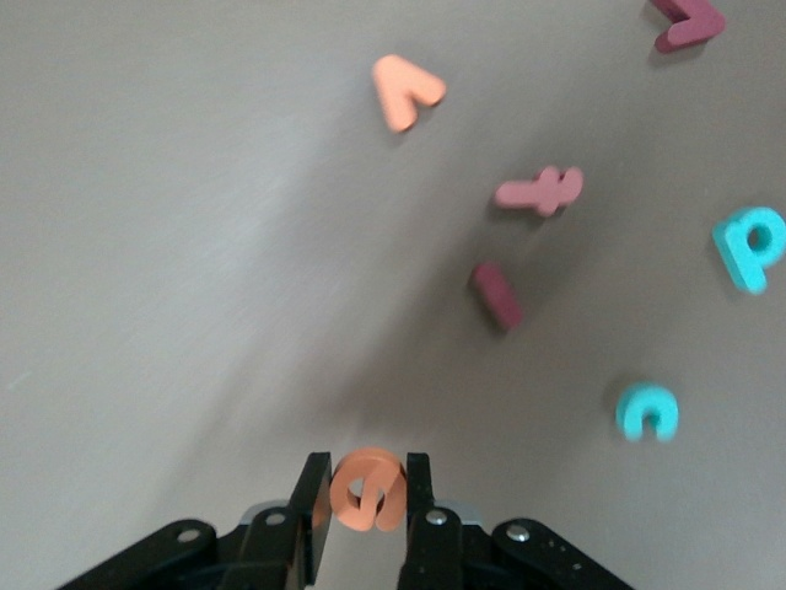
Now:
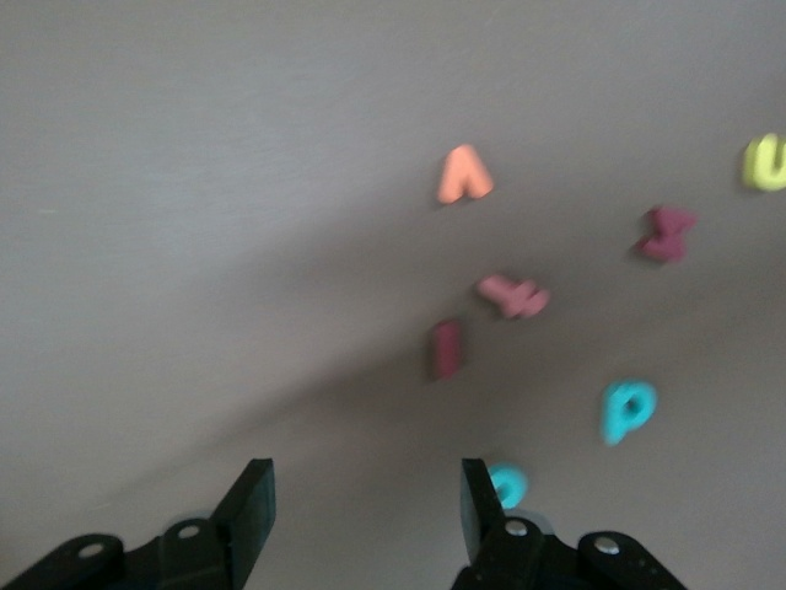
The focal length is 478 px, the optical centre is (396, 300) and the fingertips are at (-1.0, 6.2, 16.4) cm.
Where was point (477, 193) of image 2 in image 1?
[431, 102]
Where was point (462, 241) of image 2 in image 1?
[447, 163]
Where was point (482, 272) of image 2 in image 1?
[490, 185]
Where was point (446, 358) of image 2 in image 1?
[503, 301]
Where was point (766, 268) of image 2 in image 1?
out of view
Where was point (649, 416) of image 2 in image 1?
[783, 240]
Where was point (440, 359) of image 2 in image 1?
[498, 307]
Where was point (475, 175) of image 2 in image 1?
[417, 83]
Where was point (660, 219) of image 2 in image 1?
out of view
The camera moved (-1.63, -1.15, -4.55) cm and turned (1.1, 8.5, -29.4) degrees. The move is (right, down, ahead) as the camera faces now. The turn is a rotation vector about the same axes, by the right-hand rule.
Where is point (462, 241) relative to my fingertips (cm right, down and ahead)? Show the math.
Match in image 1: (447, 163)
Lens distortion: small
With the camera's turn undone = (447, 163) rotated by (-1.1, -8.5, 29.4) degrees = (436, 199)
Parallax in y = 199 - 241 = -42 px
Pixels from centre = 199 - 300 = -101 px
Depth = (focal length · move down - pixels from centre · move ahead) / parallax = (478 · (-1.15) - (-101) · (-4.55)) / (-42) = (-549.7 - 459.55) / (-42) = -1009.25 / (-42) = 24.0 cm
Right of the camera = (x - centre x) · depth / focal length = (462 - 396) · 24.0 / 478 = 3.3 cm
Down from the camera = (y - centre y) · depth / focal length = (241 - 300) · 24.0 / 478 = -3.0 cm
From the fingertips = (right, down, depth) - fingertips = (3.3, -3.0, 24.0) - (-1.0, 6.2, 16.4) = (4.3, -9.2, 7.6) cm
Would the fingertips close on that exact spot? no
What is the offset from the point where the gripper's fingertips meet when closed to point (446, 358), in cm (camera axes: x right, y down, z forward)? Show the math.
Match in image 1: (503, 301)
Lens distortion: small
With the camera's turn undone = (503, 301) rotated by (-1.1, -8.5, 29.4) degrees = (417, 343)
Parallax in x = 417 - 446 = -29 px
Pixels from centre = 417 - 396 = 21 px
Depth = (focal length · move right - pixels from centre · move ahead) / parallax = (478 · (-1.63) - 21 · (-4.55)) / (-29) = (-779.14 - (-95.55)) / (-29) = -683.59 / (-29) = 23.6 cm
Right of the camera = (x - centre x) · depth / focal length = (446 - 396) · 23.6 / 478 = 2.5 cm
Down from the camera = (y - centre y) · depth / focal length = (358 - 300) · 23.6 / 478 = 2.9 cm
From the fingertips = (right, down, depth) - fingertips = (2.5, 2.9, 23.6) - (-1.0, 6.2, 16.4) = (3.5, -3.3, 7.2) cm
Would the fingertips close on that exact spot? no
